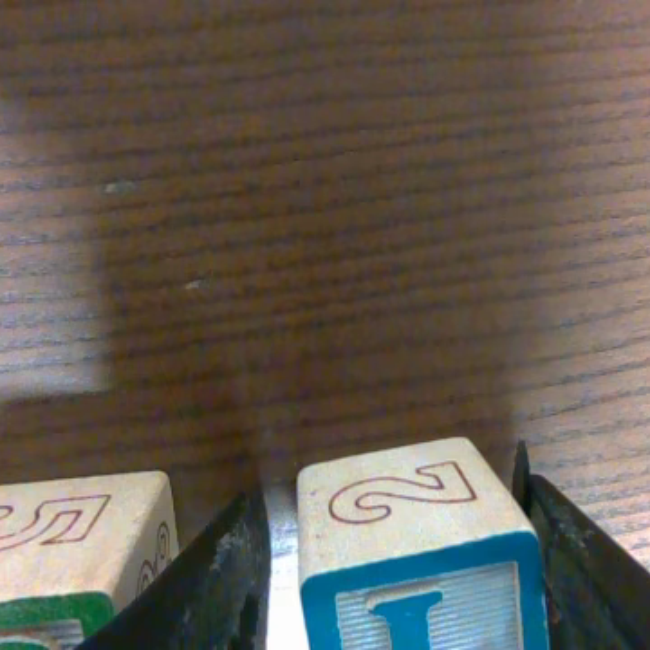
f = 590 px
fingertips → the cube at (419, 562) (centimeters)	2.8
